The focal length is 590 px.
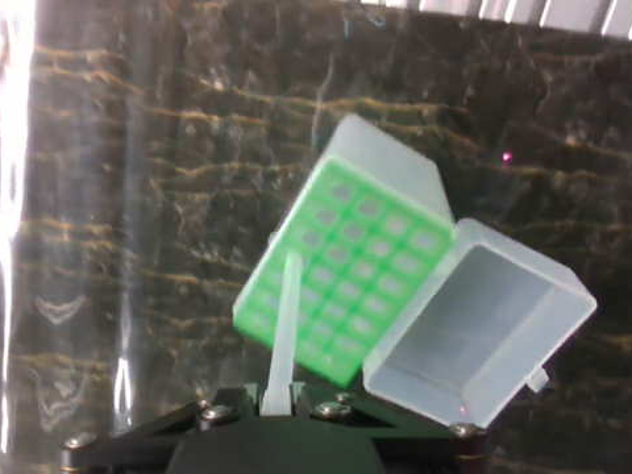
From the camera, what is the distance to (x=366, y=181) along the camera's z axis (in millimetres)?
325

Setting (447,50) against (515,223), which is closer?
(447,50)

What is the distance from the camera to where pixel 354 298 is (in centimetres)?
35.4

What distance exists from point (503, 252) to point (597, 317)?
166mm

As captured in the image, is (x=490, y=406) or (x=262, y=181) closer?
(x=490, y=406)

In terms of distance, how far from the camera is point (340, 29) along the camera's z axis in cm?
41.9

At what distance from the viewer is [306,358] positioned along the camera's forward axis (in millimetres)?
376

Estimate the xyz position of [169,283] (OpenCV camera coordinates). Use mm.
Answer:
(-131, 42, 526)

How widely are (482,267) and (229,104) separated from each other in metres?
0.23

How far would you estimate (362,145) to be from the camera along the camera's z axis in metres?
0.38

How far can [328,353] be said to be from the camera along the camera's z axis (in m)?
0.37

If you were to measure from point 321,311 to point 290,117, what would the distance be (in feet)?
0.54

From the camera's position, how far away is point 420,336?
0.51 meters

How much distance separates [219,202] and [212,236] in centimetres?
3.3

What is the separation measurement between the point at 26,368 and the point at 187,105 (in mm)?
331

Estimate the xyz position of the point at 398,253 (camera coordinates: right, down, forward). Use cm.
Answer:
(4.6, 0.9, 33.8)

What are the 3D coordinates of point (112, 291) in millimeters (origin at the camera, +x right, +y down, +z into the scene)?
(-187, 50, 538)

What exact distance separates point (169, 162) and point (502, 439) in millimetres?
381

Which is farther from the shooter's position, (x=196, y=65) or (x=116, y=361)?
(x=116, y=361)

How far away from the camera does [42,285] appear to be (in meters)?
0.55

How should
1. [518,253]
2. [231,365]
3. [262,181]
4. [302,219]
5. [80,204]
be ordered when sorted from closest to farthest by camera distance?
[302,219]
[518,253]
[262,181]
[80,204]
[231,365]

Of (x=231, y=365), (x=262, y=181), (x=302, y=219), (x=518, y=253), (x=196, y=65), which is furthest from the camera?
(x=231, y=365)

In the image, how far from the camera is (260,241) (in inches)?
19.56
